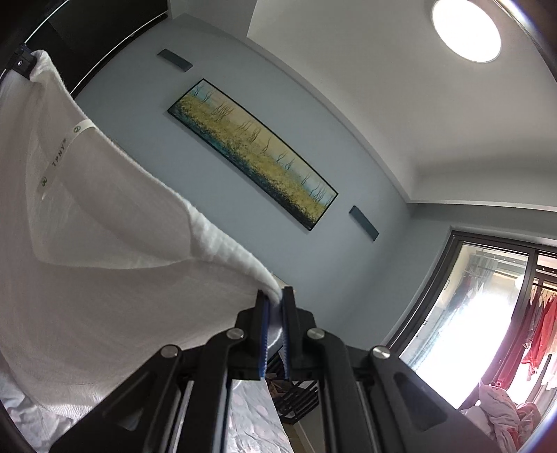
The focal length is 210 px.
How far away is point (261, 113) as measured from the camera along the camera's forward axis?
1493 mm

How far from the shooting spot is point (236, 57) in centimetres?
136.2

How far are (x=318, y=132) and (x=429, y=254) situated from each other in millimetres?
1469

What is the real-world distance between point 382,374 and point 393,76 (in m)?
1.832

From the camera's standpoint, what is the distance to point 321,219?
1720mm

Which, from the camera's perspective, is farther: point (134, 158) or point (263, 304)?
point (134, 158)

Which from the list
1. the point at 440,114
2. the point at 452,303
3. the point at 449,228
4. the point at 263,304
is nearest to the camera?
the point at 263,304

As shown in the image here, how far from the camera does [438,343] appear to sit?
4.193ft

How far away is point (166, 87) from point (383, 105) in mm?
1826

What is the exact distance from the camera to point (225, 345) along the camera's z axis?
0.226ft

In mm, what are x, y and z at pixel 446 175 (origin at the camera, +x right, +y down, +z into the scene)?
(1693, -586, 1545)

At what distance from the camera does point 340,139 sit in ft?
5.556

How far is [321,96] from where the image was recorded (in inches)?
61.03

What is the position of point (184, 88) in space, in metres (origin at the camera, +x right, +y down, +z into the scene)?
(-0.733, -1.165, 1.296)

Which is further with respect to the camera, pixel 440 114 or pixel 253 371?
pixel 440 114

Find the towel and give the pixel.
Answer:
(91,244)

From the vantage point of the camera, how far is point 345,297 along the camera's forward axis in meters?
1.878

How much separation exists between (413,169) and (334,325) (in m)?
1.826
